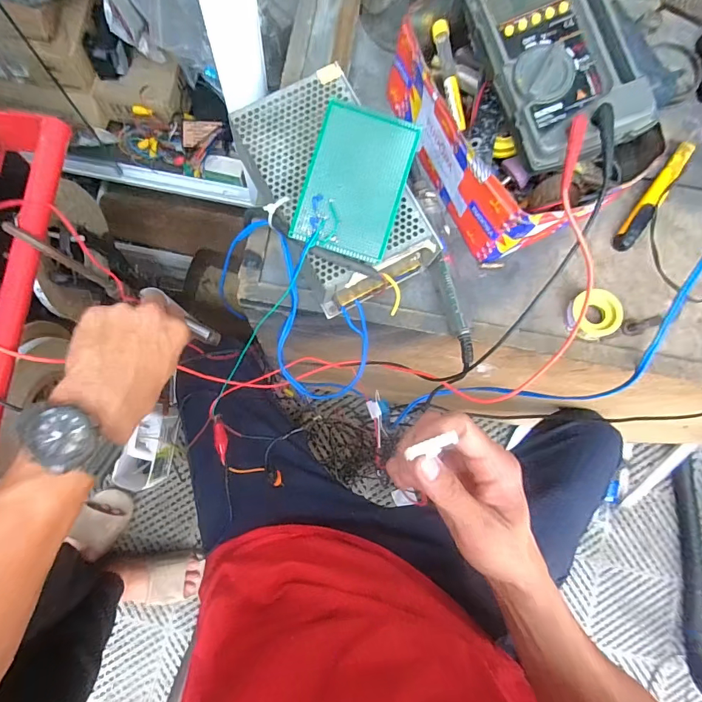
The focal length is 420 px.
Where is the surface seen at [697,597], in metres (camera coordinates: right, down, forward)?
(0.851, 0.624, 1.101)

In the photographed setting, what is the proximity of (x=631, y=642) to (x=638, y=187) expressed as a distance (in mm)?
1144

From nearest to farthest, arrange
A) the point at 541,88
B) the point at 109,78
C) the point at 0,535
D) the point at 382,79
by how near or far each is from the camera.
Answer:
1. the point at 0,535
2. the point at 541,88
3. the point at 382,79
4. the point at 109,78

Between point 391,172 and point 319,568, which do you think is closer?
point 391,172

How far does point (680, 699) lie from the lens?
107.6 cm

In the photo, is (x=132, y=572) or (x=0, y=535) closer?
(x=0, y=535)

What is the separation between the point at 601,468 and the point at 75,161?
3.065ft

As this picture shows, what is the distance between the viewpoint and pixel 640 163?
423 millimetres

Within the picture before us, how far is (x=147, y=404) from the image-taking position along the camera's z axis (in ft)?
1.094

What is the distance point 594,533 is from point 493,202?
1047 millimetres

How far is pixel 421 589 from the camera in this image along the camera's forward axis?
0.460m

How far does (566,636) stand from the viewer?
1.024 feet

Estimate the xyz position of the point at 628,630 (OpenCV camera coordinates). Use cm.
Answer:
(68.2, 70.5, 107.8)

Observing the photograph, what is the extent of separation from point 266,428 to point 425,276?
0.952ft

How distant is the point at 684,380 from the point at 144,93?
2.679 feet

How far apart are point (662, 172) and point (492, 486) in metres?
0.392

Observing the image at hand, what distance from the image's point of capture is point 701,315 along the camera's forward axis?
18.41 inches

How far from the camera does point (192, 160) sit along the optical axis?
69.0 centimetres

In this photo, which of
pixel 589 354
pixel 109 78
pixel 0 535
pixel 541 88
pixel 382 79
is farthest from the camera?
pixel 109 78

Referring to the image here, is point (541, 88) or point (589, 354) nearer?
point (541, 88)

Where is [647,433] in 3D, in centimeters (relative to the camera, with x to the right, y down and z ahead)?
(69.7, 20.6, 108.1)

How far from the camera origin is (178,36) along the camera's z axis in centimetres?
60.5

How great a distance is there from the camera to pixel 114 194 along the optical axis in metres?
0.890
